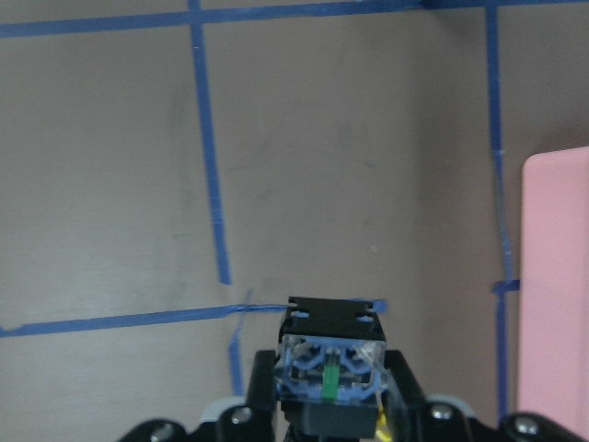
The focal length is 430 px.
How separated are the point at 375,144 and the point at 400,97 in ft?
0.140

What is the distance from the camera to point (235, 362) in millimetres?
368

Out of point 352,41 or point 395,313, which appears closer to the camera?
point 352,41

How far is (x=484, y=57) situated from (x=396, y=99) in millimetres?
79

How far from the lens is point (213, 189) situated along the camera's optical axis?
34.8 cm

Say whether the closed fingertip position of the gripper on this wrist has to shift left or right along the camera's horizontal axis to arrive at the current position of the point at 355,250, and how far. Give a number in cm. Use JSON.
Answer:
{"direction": "right", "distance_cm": 3.8}

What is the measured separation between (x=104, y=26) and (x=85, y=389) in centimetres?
29.8

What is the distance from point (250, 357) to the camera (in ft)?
1.207

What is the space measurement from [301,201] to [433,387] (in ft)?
0.667

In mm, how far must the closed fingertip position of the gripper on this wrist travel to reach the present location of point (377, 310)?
217

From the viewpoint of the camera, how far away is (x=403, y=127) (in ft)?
1.144

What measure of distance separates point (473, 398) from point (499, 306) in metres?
0.087

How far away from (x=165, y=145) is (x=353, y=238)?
171 millimetres

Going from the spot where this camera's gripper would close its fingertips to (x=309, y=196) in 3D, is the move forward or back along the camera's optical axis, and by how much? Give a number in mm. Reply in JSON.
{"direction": "forward", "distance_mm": 192}

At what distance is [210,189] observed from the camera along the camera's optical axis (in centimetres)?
34.8

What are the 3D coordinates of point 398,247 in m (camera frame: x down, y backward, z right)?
(0.021, -0.361, 0.086)

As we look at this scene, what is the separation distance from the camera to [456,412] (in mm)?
112

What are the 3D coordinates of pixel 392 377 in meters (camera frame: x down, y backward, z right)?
(0.049, -0.137, 0.031)

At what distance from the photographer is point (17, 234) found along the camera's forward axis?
0.345 metres

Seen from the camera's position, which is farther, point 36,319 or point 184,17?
point 36,319

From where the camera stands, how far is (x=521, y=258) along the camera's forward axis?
1.202ft

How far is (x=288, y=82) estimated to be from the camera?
0.339m

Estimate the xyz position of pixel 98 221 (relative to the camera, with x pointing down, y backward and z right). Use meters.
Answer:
(-0.001, -0.347, -0.160)

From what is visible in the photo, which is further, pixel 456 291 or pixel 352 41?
pixel 456 291

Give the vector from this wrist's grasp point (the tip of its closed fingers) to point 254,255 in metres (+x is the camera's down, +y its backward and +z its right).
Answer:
(-0.030, -0.196, -0.047)
